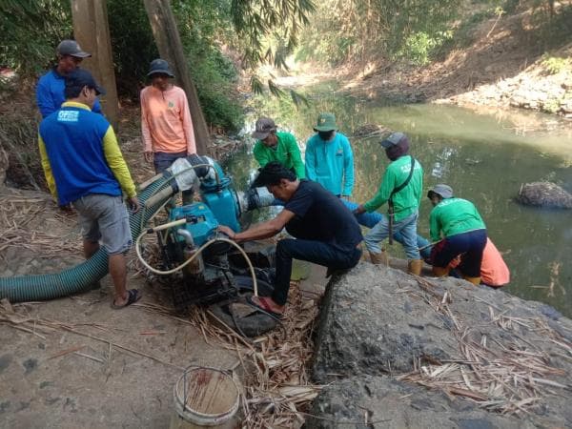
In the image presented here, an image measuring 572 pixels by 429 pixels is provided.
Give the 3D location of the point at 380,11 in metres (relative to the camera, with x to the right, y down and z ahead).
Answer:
(1.51, -3.23, 6.60)

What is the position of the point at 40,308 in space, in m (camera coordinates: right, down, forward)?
(-1.88, 0.72, 3.16)

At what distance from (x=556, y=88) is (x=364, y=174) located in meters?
9.57

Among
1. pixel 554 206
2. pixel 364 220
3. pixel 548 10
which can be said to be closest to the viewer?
pixel 364 220

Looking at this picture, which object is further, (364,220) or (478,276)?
(364,220)

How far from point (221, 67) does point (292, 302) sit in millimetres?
12656

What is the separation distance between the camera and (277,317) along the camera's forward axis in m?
3.39

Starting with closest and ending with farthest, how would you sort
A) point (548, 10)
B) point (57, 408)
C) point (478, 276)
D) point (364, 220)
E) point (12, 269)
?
point (57, 408) → point (12, 269) → point (478, 276) → point (364, 220) → point (548, 10)

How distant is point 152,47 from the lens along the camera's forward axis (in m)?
9.75

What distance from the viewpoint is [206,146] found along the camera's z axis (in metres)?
7.47

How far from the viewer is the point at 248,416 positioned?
243 centimetres

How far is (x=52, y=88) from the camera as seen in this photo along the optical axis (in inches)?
152

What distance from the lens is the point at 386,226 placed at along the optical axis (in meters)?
4.77

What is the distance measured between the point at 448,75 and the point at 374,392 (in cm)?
2050

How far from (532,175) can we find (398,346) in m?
7.87

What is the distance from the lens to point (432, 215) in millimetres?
4641

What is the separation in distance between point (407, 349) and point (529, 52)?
1925 cm

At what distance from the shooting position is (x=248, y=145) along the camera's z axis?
36.2ft

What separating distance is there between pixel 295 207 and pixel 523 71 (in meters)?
17.1

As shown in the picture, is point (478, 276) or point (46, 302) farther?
point (478, 276)

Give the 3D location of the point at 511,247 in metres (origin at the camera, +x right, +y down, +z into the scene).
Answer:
(3.45, 0.50, 6.33)

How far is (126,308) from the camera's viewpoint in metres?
3.26

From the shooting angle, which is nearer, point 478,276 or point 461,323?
point 461,323
